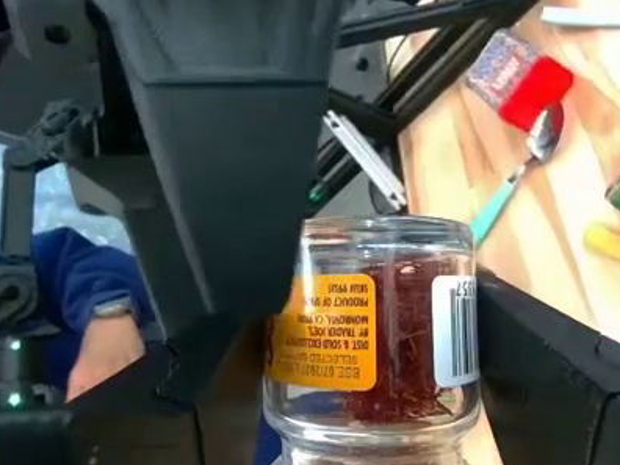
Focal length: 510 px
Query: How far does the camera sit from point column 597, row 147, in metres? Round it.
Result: 0.41 metres.
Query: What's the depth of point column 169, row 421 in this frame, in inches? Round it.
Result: 2 inches.
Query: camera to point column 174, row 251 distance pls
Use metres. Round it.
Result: 0.14 metres.
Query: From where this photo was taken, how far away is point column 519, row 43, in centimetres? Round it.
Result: 46 centimetres.
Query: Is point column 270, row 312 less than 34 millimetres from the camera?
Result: Nope.
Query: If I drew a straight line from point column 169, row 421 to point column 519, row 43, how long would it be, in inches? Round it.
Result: 20 inches.
